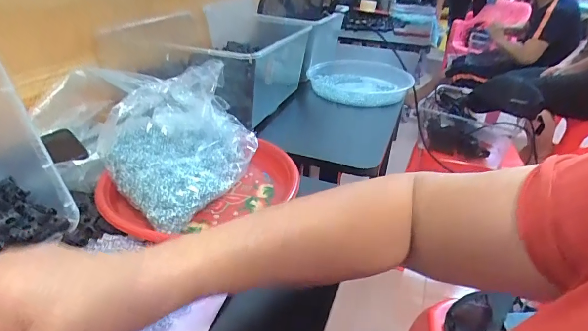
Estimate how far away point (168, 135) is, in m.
0.408
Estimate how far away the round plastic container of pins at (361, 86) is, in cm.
84.3
